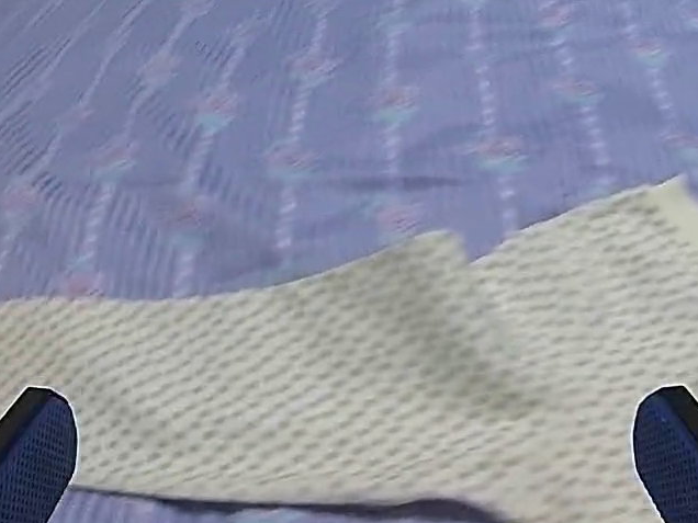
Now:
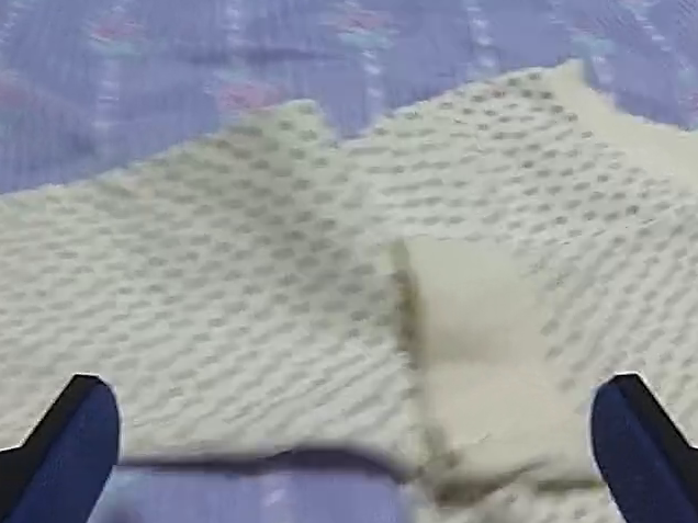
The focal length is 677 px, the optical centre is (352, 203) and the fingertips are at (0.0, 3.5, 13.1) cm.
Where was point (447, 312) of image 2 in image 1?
[552, 399]
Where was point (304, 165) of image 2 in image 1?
[440, 282]
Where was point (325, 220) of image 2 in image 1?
[455, 326]
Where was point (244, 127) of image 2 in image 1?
[394, 252]
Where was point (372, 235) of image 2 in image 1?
[494, 336]
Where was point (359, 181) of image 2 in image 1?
[487, 292]
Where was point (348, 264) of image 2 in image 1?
[473, 360]
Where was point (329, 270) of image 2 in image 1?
[459, 364]
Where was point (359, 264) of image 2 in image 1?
[482, 360]
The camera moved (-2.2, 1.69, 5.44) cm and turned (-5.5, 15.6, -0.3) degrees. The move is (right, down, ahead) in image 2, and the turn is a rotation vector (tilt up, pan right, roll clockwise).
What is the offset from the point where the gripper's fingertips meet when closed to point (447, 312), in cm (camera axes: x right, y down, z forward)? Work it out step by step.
In image 1: (552, 399)
Lens distortion: too large to triangulate
Depth by eye ≈ 19.4 cm
Right of the camera = (x − centre x) × depth ÷ focal length = (447 − 352) × 19.4 ÷ 677 = 2.7 cm
Down from the camera = (y − centre y) × depth ÷ focal length = (312 − 203) × 19.4 ÷ 677 = 3.1 cm
Offset = (right, down, depth) − fingertips = (2.7, 3.1, 19.4) − (0.0, 3.5, 13.1) = (2.7, -0.4, 6.3) cm
If I closed now, would that point be between the fingertips? no
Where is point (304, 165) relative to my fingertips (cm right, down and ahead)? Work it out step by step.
In image 1: (440, 282)
Lens distortion: small
With the camera's turn undone = (440, 282) rotated by (5.5, -15.6, 0.3) degrees = (254, 216)
Parallax in y = 216 − 165 = 51 px
Pixels from centre = 216 − 203 = 13 px
Depth = (focal length × move down − pixels from centre × move ahead) ÷ parallax = (677 × 1.69 − 13 × 5.44) ÷ 51 = (1144.13 − 70.72) ÷ 51 = 1073.41 ÷ 51 = 21.0 cm
Right of the camera = (x − centre x) × depth ÷ focal length = (304 − 352) × 21.0 ÷ 677 = -1.5 cm
Down from the camera = (y − centre y) × depth ÷ focal length = (165 − 203) × 21.0 ÷ 677 = -1.2 cm
Offset = (right, down, depth) − fingertips = (-1.5, -1.2, 21.0) − (0.0, 3.5, 13.1) = (-1.5, -4.7, 7.9) cm
If I closed now, would that point be between the fingertips? no
